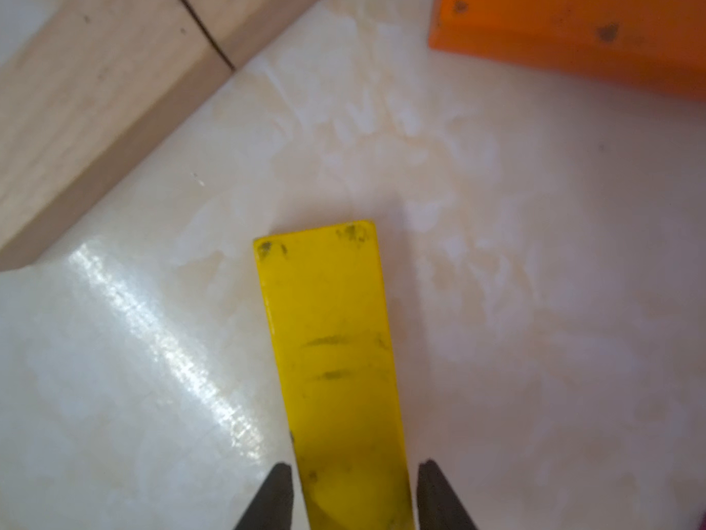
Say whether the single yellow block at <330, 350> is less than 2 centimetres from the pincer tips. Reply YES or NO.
NO
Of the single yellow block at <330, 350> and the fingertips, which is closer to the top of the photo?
the single yellow block at <330, 350>
